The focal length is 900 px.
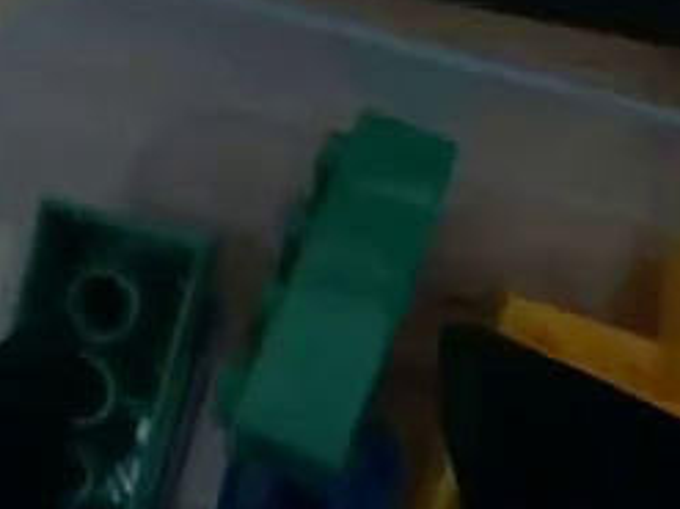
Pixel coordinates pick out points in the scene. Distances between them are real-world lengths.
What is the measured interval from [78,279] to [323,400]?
0.047 metres

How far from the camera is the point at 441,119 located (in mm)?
199

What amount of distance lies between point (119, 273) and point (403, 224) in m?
0.049

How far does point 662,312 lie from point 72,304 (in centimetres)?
11.3

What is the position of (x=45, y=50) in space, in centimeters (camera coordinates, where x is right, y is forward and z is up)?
(-6.8, 19.8, 4.7)

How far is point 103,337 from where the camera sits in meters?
0.152

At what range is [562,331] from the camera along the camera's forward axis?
0.576ft

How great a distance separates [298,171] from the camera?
20.0 cm

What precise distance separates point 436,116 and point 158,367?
8.4 centimetres

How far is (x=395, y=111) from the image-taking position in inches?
7.81

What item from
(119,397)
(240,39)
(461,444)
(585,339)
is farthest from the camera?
(240,39)

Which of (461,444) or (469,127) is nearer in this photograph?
(461,444)

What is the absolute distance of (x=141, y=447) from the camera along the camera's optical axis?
154 millimetres

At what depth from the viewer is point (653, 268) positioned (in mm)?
201

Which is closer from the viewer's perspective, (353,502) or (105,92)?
(353,502)

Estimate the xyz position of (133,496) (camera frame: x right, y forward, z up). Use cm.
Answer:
(-3.6, 15.4, -4.2)

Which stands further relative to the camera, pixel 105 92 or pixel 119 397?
pixel 105 92

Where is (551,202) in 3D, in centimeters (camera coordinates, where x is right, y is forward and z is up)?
(4.4, 20.0, 1.1)

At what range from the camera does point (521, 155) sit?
200mm

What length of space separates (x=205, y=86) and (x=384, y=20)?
42 mm

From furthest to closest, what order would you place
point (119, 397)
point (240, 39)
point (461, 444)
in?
point (240, 39), point (119, 397), point (461, 444)

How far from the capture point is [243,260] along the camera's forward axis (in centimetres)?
20.1

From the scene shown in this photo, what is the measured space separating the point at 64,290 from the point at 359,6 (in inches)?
3.58
